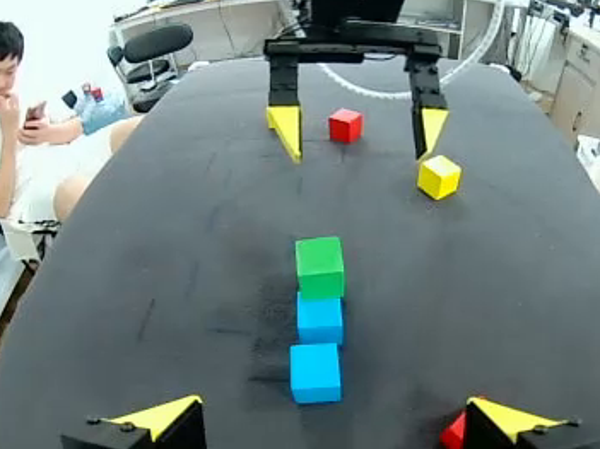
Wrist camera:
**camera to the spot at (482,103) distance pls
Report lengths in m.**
around 0.516 meters

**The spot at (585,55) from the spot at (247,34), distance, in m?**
around 2.358 meters

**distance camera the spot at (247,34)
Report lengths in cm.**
around 258.7 centimeters

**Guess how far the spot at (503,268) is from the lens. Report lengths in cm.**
around 28.3 centimeters

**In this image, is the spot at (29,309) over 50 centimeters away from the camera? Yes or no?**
no

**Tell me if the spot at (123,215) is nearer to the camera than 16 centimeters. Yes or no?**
no

